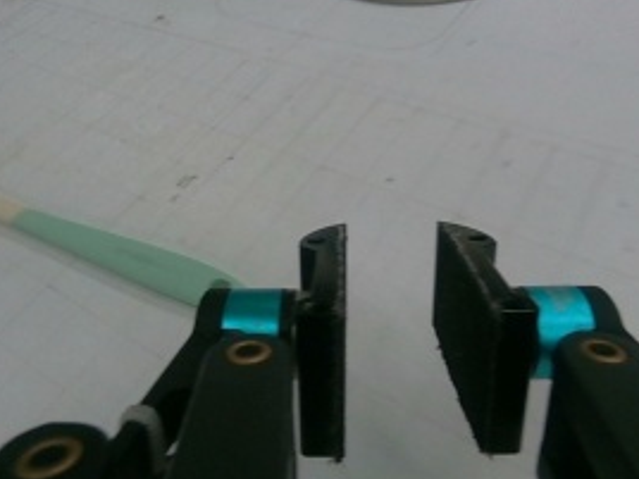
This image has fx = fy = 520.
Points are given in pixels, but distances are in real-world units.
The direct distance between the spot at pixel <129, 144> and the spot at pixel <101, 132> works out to 2.0 centimetres.
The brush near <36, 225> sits 21.2 centimetres from the camera.
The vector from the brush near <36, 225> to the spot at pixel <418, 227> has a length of 15.1 centimetres.
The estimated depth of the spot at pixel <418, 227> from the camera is 18.4 centimetres.
